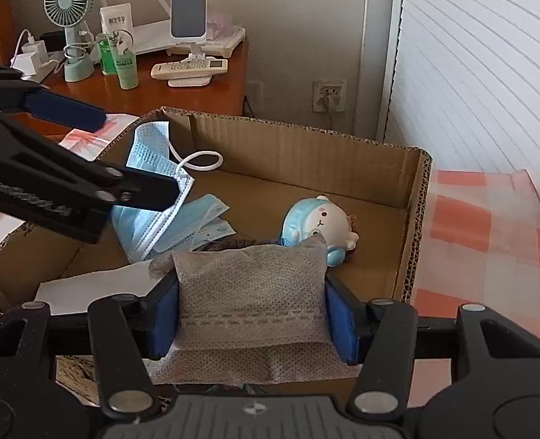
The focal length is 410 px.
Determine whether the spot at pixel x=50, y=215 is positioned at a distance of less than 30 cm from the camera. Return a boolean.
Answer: True
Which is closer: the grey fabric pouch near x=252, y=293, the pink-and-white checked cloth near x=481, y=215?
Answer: The grey fabric pouch.
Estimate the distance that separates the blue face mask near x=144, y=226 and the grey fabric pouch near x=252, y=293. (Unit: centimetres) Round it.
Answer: 19 cm.
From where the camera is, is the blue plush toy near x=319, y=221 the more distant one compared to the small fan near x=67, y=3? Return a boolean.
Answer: False
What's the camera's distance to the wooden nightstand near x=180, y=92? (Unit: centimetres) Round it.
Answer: 67 cm.
